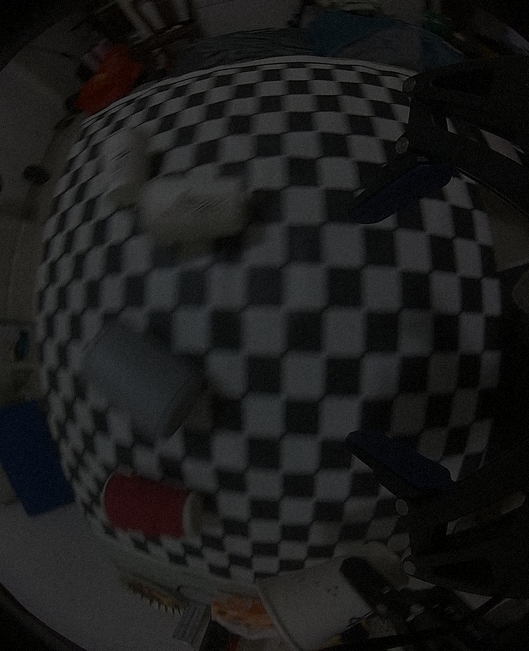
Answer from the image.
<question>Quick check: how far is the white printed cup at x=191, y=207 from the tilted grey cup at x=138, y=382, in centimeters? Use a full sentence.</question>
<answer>The white printed cup at x=191, y=207 and the tilted grey cup at x=138, y=382 are 15.6 cm apart.</answer>
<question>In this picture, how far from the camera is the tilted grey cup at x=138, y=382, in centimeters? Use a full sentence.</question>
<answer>The tilted grey cup at x=138, y=382 lies at roughly 18.3 cm from the camera.</answer>
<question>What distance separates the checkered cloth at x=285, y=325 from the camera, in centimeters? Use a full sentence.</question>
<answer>The z-distance from the camera to the checkered cloth at x=285, y=325 is 24.5 cm.</answer>
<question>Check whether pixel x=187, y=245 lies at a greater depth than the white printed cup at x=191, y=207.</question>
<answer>yes</answer>
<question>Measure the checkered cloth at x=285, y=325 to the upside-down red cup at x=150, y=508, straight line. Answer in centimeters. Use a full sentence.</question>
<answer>The 3D distance between the checkered cloth at x=285, y=325 and the upside-down red cup at x=150, y=508 comes to 25.9 cm.</answer>
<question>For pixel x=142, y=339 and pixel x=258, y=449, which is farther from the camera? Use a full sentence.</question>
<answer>Of pixel x=142, y=339 and pixel x=258, y=449, the more remote from the camera is pixel x=258, y=449.</answer>
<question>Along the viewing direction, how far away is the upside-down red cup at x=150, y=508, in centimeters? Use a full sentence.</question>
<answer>Measured from the camera, the upside-down red cup at x=150, y=508 is 20.3 cm away.</answer>
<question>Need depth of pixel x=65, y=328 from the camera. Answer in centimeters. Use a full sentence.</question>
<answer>The z-distance from the camera to pixel x=65, y=328 is 27.7 cm.</answer>
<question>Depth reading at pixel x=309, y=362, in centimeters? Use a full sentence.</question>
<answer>The depth of pixel x=309, y=362 is 24.4 cm.</answer>
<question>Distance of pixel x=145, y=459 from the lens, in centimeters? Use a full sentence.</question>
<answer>From the lens, pixel x=145, y=459 is about 26.5 cm away.</answer>
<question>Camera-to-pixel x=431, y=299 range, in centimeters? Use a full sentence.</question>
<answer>Looking through the camera, pixel x=431, y=299 is about 23.0 cm away.</answer>
